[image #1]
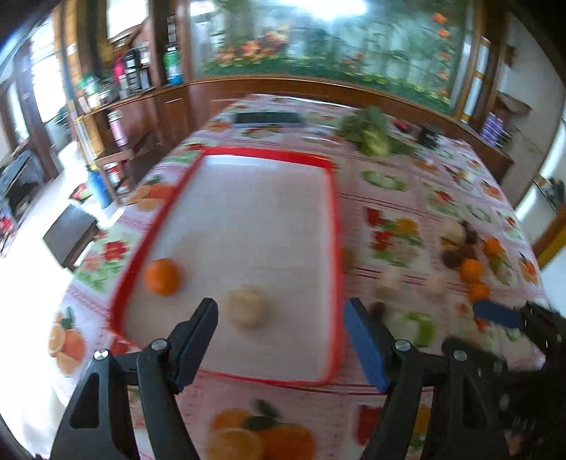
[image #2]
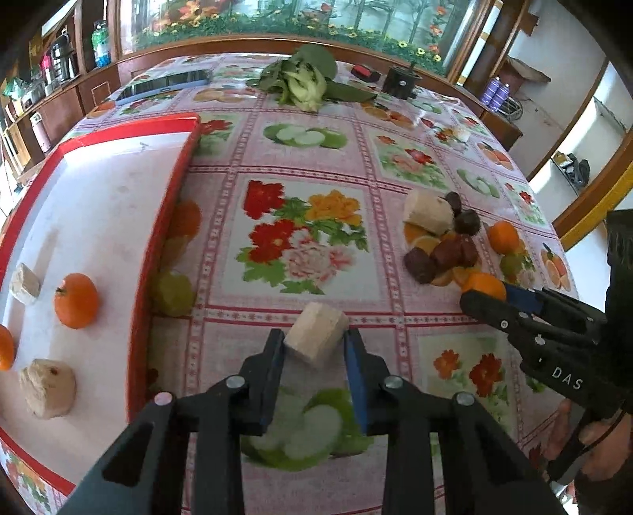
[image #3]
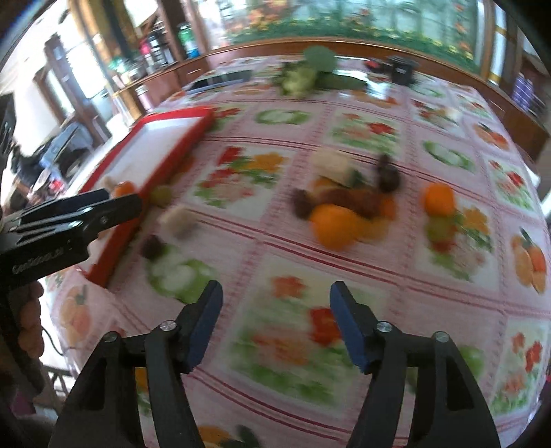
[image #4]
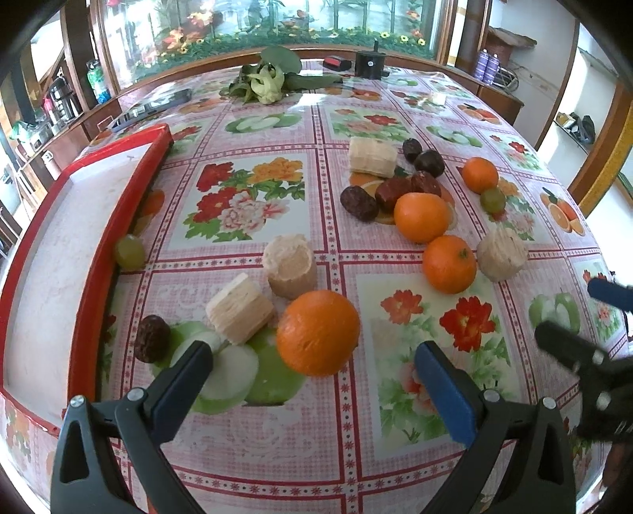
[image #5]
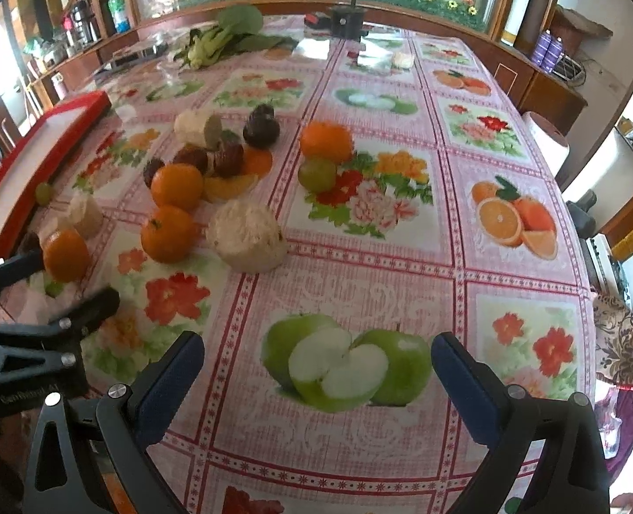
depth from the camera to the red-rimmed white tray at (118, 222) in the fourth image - 0.128 metres
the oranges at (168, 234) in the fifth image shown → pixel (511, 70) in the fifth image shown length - 1.447 metres
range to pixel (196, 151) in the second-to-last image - 0.207 metres
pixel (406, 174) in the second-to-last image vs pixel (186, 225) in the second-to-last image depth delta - 0.031 metres
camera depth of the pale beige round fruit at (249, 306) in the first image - 0.163 metres
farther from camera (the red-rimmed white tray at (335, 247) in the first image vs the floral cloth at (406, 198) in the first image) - the floral cloth
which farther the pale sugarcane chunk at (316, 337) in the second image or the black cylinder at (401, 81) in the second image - the black cylinder
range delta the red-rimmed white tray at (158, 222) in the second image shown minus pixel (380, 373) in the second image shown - 0.030 metres
